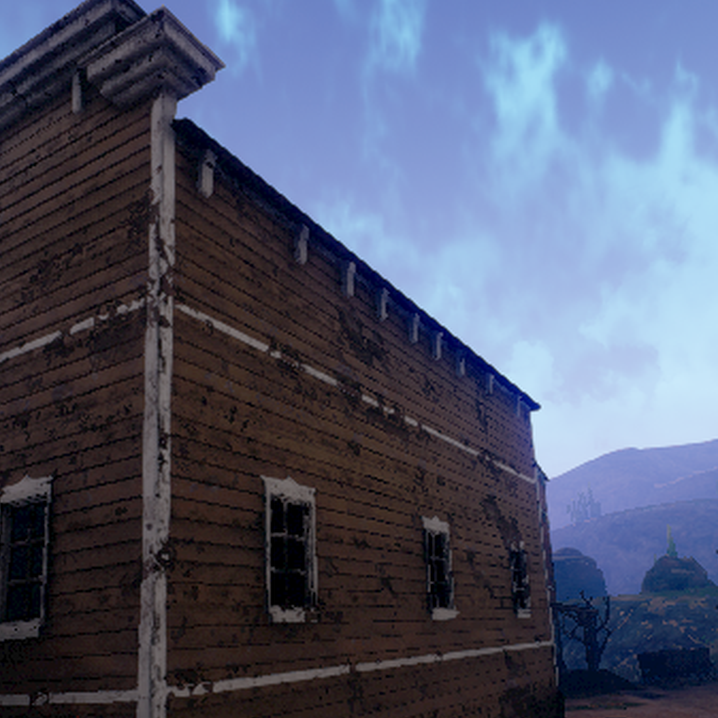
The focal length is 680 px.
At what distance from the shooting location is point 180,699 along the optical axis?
6.25 m

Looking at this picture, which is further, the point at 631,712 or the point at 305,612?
the point at 631,712

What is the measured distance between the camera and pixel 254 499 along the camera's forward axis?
312 inches

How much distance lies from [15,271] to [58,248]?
2.67 ft

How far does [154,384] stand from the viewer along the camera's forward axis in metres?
7.24

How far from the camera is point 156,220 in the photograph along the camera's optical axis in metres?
7.99

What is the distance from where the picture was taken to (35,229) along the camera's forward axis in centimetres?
935

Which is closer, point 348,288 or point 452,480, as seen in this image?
point 348,288

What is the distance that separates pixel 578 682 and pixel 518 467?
17683mm

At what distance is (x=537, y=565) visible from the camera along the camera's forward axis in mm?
15627

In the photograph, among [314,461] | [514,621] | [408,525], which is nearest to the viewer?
[314,461]

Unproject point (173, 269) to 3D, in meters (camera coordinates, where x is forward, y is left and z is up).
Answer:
(7.93, 1.95, 0.88)

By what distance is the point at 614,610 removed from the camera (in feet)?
156

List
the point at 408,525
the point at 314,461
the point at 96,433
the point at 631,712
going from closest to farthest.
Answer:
the point at 96,433 < the point at 314,461 < the point at 408,525 < the point at 631,712

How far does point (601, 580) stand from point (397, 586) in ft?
193

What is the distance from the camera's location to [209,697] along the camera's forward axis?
6.53m

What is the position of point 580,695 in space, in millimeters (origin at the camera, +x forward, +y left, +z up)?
(26548, -9545, -14473)

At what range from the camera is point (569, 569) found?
60633 millimetres

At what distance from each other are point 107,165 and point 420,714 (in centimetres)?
849

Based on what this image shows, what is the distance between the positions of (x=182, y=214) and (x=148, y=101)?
1.44 meters

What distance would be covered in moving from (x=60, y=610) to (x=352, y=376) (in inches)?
202

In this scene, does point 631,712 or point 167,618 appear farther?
point 631,712

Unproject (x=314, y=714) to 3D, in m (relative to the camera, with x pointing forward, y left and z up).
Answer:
(7.70, 0.55, -4.29)
